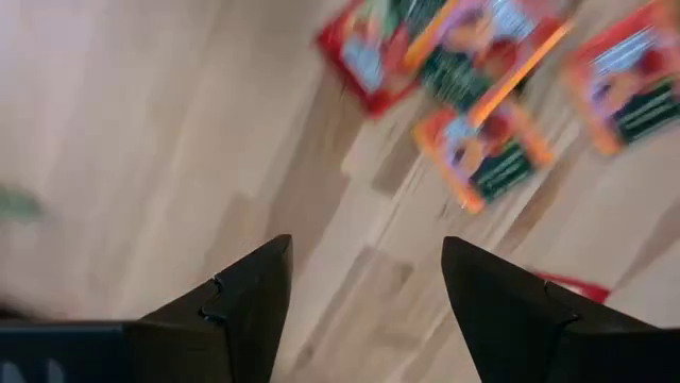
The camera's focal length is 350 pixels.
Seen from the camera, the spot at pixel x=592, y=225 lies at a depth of 10 inches.
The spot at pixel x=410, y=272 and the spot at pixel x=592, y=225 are 5 inches apart.
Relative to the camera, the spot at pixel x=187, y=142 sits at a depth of 9 inches.
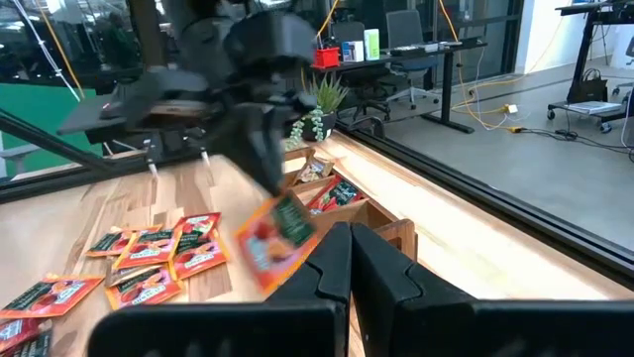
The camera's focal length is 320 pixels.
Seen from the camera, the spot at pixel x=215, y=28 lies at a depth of 10 inches.
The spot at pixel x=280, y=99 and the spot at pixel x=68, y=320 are 12 inches apart.
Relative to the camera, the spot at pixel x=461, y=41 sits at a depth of 111 inches.
